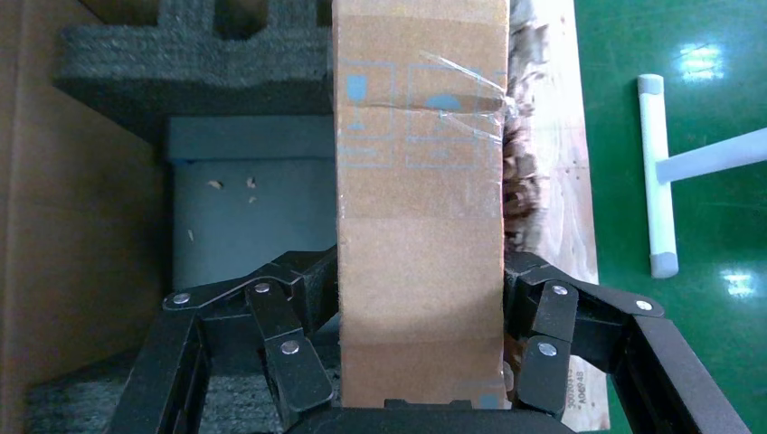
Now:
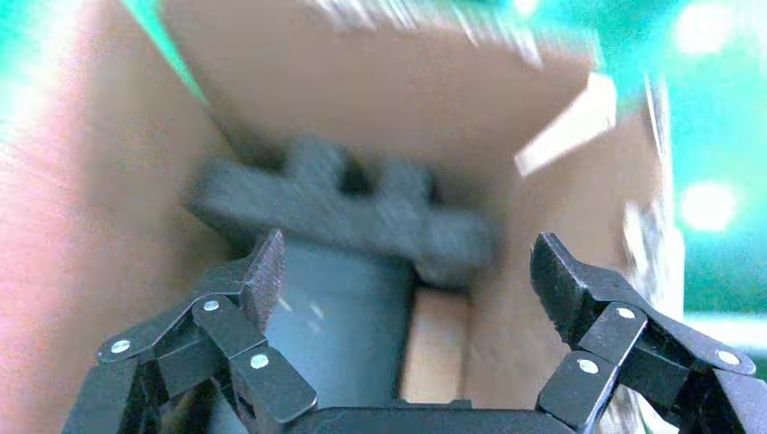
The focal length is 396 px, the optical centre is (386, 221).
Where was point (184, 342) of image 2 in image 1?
on the gripper
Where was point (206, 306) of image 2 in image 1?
on the gripper
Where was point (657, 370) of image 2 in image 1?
on the gripper
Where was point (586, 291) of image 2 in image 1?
on the gripper
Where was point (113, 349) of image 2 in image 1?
on the gripper
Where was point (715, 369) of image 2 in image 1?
on the gripper
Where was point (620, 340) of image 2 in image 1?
on the gripper
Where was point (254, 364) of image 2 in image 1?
on the gripper
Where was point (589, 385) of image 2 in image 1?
on the gripper
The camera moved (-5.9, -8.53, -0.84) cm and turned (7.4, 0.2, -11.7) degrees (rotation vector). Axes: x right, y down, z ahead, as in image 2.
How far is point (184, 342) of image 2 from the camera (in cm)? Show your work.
In image 1: it moves with the camera, so can't triangulate
Depth by eye: about 9.7 cm
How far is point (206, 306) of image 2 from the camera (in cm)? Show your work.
In image 1: it moves with the camera, so can't triangulate
Depth by eye: about 10.2 cm
